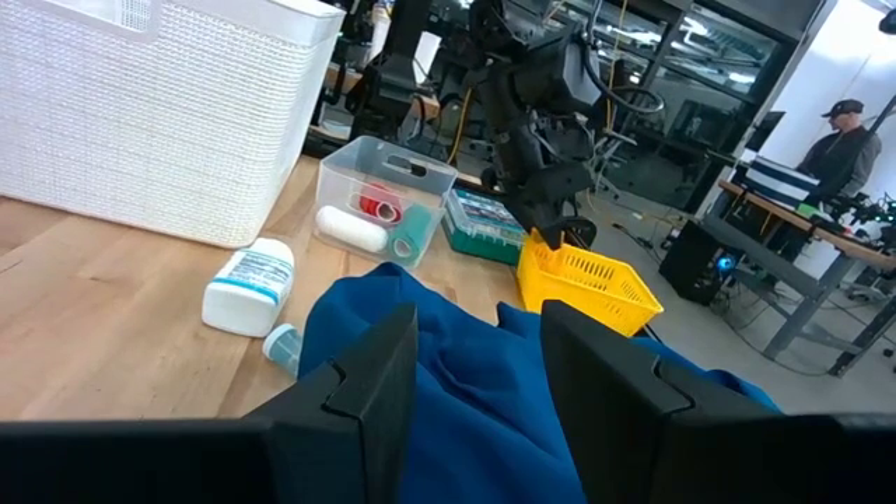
Prompt: Does nudging the teal roll at pixel 409,237 toward the right edge of the picture mean closing in on the white bottle at pixel 247,291 sideways?
A) yes
B) no
Response: B)

Prompt: To move the white bottle at pixel 247,291 onto the spot of the teal roll at pixel 409,237 by the shortest path, which way does it go in the image, right or left?
A) left
B) right
Response: B)

Prompt: Suppose a person claims the teal roll at pixel 409,237 is closer to the lens than the white bottle at pixel 247,291. Is that person wrong or right?
A) right
B) wrong
Response: B)

Prompt: If an ultrasonic sensor beside the lens pinged both, which echo would return last: the white bottle at pixel 247,291 or the teal roll at pixel 409,237?
A) the teal roll
B) the white bottle
Response: A)

